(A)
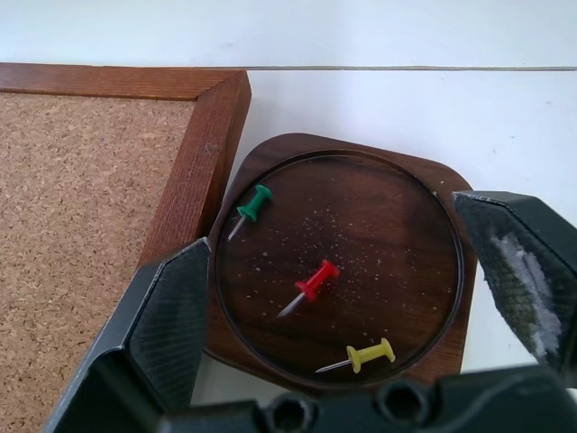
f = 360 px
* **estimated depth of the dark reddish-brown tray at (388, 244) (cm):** 14.3
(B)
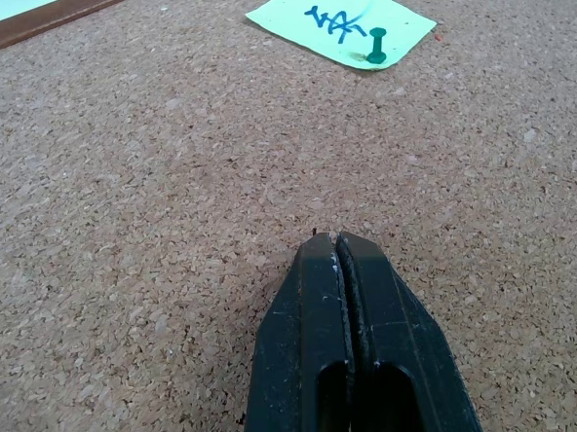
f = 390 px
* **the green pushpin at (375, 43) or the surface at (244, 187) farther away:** green pushpin at (375, 43)
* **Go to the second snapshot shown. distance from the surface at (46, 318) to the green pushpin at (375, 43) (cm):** 15.9
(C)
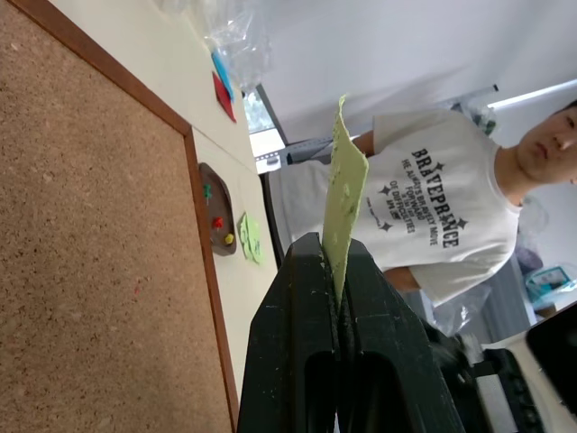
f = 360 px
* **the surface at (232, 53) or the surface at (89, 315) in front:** surface at (89, 315)
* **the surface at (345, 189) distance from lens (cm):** 7.2
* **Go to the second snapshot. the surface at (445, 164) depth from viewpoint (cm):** 12.7
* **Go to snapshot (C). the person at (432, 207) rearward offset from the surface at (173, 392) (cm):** 69.7
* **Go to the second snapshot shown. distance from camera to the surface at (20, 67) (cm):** 15.5
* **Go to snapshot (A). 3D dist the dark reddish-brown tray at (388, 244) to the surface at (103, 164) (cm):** 13.1
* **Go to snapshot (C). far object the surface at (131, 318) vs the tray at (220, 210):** tray at (220, 210)
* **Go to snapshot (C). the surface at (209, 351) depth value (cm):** 27.8
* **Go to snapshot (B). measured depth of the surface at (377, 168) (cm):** 12.5
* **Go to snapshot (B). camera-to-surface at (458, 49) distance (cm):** 16.8
